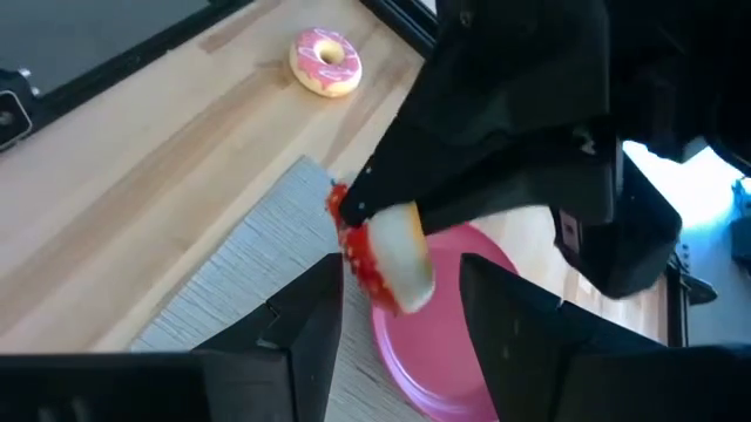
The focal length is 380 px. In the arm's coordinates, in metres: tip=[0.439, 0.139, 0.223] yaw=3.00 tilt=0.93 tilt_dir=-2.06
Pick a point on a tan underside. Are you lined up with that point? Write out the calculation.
Tan underside: at (390, 251)
Going straight down, the gripper lands at: (410, 275)
Offset right in the image: about -0.010 m
Offset up in the image: about 0.003 m
Image right, in the arm's axes = (cos(yaw), sin(yaw)) = (cos(3.00), sin(3.00)) = (-0.990, 0.141)
Image up, in the arm's axes = (-sin(yaw), cos(yaw)) = (-0.141, -0.990)
Move = offset right * image right + offset up * image up = -0.010 * (-0.990, 0.141) + 0.003 * (-0.141, -0.990) = (0.009, -0.004) m
Target = tip + move = (0.439, 0.139) + (0.009, -0.004) = (0.448, 0.135) m
Length of the move = sqrt(0.009^2 + (-0.004)^2) = 0.010 m
Lined up (within 0.02 m)? 0.010 < 0.02, so yes
